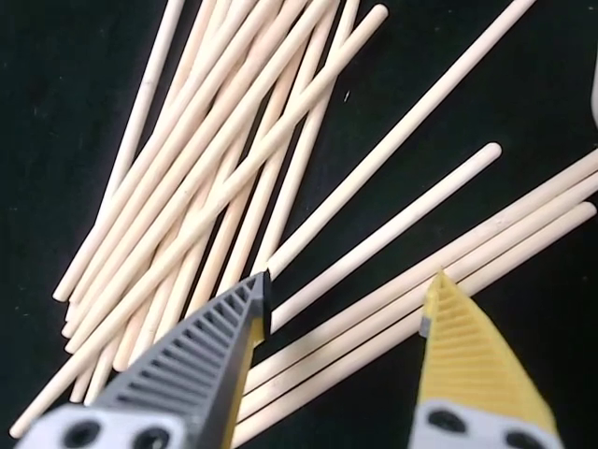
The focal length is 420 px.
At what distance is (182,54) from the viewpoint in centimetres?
16.8

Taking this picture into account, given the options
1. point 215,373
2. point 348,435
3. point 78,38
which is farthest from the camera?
point 78,38

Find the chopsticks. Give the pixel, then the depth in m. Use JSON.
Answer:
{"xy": [234, 140], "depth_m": 0.157}

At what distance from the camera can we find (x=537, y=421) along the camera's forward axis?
76 mm

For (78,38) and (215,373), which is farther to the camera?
(78,38)

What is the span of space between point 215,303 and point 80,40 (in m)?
0.136

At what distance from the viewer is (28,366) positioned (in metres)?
0.160

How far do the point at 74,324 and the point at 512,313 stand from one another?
15.0 centimetres

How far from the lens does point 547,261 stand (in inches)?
5.42

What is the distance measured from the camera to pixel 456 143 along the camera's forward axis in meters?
0.149

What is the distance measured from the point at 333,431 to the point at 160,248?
86mm

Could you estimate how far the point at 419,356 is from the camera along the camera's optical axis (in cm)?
13.8

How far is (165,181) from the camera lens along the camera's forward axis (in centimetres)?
15.6

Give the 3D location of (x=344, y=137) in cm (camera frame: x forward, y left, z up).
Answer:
(15.5, -2.0, 3.0)

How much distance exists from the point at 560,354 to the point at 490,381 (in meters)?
0.063

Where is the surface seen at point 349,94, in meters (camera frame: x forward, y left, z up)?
(0.157, -0.023, 0.046)

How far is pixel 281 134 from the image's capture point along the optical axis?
152 mm

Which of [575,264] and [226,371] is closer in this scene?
[226,371]
